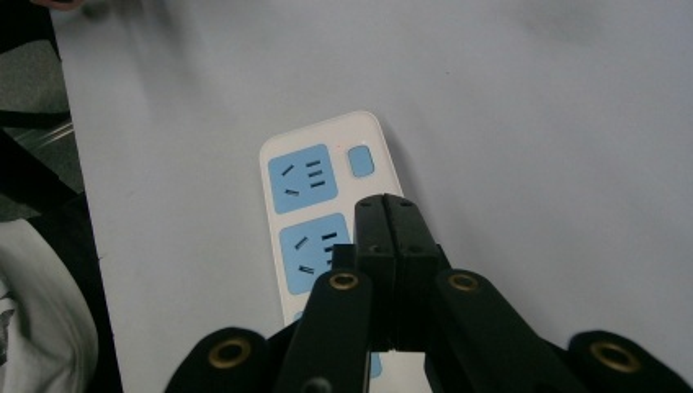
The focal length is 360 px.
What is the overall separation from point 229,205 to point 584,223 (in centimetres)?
20.2

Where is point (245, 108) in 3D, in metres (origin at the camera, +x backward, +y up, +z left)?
(-0.256, 0.063, 0.072)

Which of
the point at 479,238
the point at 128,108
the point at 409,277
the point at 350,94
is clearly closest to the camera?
the point at 409,277

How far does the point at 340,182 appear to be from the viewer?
0.185 metres

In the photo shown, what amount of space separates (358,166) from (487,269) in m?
0.085

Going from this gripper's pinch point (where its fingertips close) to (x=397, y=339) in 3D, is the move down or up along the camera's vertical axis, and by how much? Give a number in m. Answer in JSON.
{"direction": "down", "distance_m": 0.024}

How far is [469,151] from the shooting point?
21.0cm

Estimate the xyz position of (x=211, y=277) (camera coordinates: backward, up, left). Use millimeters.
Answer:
(-210, -48, 80)

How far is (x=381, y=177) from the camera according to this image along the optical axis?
0.597ft

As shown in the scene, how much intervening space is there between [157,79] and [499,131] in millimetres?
261

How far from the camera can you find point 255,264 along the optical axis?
0.208m

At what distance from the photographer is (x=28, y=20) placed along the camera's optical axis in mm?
1214

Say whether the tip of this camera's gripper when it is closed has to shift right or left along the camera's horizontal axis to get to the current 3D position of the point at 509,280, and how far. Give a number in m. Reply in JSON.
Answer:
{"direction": "right", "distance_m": 0.073}

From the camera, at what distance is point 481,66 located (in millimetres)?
231

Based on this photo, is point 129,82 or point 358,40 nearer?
point 358,40

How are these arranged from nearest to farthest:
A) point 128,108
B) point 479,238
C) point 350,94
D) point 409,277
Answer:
1. point 409,277
2. point 479,238
3. point 350,94
4. point 128,108

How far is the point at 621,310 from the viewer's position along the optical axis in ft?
0.538

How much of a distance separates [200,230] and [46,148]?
1.384 m

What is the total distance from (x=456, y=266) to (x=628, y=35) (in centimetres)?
18.3

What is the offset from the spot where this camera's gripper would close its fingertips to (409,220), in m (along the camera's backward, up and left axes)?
(0.026, 0.001, -0.007)

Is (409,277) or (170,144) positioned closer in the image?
(409,277)

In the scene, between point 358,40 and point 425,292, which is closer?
point 425,292

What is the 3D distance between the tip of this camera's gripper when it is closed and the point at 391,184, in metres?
0.070

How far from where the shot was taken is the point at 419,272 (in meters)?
0.073

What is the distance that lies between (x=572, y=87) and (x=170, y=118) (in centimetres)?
27.4

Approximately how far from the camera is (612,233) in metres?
0.177

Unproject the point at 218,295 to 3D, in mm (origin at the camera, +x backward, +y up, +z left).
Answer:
(-205, -57, 74)
